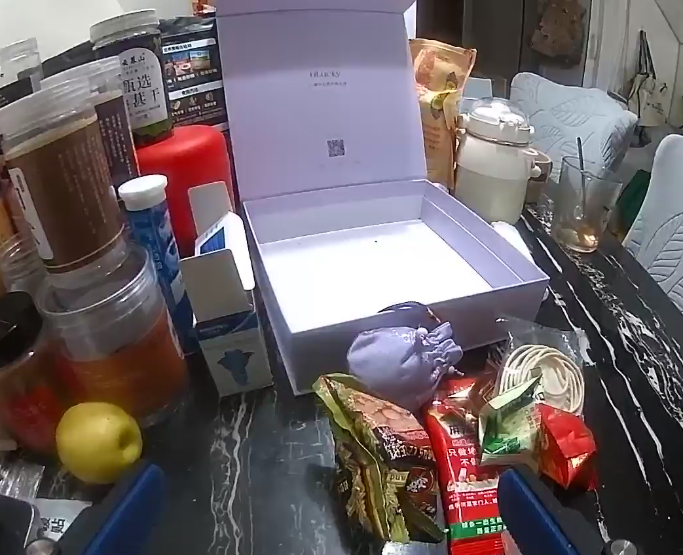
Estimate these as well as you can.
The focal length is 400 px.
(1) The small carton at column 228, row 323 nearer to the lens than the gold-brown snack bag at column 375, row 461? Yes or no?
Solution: No
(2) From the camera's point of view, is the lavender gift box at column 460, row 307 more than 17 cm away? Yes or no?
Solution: Yes
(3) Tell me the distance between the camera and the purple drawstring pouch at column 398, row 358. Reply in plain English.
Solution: The range from the camera to the purple drawstring pouch at column 398, row 358 is 24.5 cm.
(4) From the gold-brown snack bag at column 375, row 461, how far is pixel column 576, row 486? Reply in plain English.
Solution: The direct distance between the gold-brown snack bag at column 375, row 461 and pixel column 576, row 486 works out to 15.1 cm.
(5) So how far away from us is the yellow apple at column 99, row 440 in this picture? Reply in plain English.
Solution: The camera is separated from the yellow apple at column 99, row 440 by 18.8 cm.
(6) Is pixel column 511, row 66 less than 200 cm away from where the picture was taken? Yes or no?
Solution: No
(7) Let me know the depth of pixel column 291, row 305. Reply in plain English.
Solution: The camera is separated from pixel column 291, row 305 by 35.4 cm.
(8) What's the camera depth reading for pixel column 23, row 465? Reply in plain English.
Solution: By my estimate, pixel column 23, row 465 is 20.1 cm from the camera.
